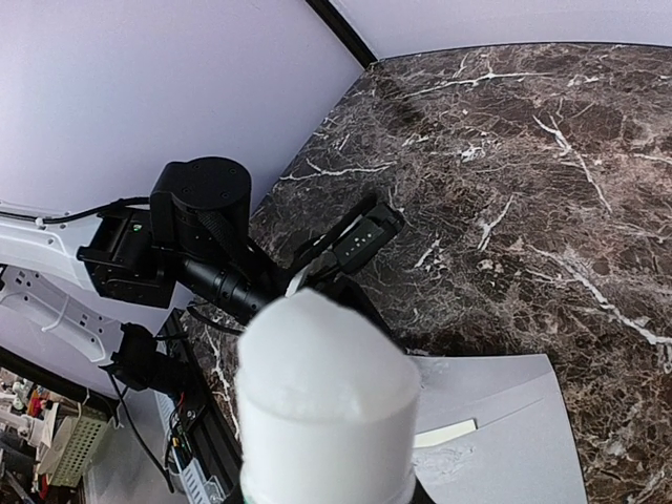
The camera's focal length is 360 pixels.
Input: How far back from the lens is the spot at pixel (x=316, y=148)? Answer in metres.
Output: About 0.672 metres
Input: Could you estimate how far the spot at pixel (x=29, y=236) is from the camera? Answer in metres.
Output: About 0.248 metres
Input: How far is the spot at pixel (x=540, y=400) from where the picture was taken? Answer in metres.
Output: About 0.223 metres
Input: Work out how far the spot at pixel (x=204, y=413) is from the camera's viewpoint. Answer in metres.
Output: About 0.464 metres
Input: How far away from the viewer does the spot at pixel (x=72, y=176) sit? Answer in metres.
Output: About 0.529 metres
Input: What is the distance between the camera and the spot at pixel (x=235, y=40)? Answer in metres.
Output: About 0.620 metres
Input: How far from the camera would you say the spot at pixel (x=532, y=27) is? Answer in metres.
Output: About 0.424 metres
